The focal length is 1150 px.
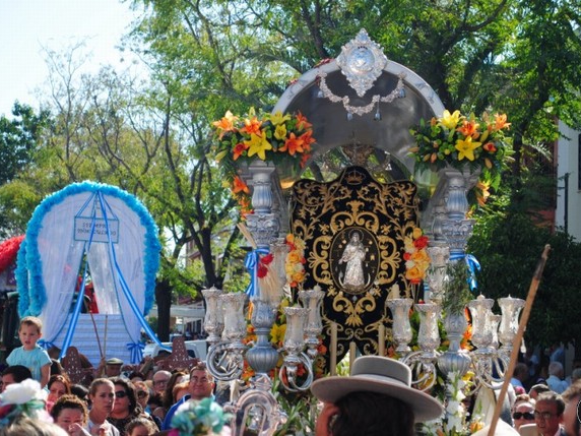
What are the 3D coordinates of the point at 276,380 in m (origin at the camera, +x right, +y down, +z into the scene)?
(-0.12, 1.37, 9.73)

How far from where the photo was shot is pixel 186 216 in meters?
33.5

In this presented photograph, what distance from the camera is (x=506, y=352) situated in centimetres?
1002

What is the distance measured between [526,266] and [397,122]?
1015 cm

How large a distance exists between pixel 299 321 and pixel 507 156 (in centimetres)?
274

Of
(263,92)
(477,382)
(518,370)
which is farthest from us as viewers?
(263,92)

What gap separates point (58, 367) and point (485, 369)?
14.0 feet

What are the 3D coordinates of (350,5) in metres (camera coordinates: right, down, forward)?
(1.23, -4.32, 23.47)

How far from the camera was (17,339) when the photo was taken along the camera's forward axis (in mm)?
22044

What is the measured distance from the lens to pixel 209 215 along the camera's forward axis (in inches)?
1333

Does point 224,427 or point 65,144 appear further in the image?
point 65,144

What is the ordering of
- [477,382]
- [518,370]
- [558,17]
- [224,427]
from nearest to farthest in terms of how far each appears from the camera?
[224,427]
[477,382]
[518,370]
[558,17]

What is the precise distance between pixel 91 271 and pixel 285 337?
12.6 m

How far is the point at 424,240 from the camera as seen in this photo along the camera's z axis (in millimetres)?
11372

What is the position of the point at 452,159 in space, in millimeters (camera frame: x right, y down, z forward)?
(1488, -541, 10591)

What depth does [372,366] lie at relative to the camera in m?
4.90

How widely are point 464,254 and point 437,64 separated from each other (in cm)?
1252

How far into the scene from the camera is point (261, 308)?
1032cm

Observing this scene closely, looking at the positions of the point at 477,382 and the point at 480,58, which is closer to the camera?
the point at 477,382

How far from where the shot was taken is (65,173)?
121 feet

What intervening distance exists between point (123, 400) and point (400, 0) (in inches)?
550

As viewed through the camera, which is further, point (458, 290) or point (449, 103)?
point (449, 103)

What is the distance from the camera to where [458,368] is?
10.0 metres
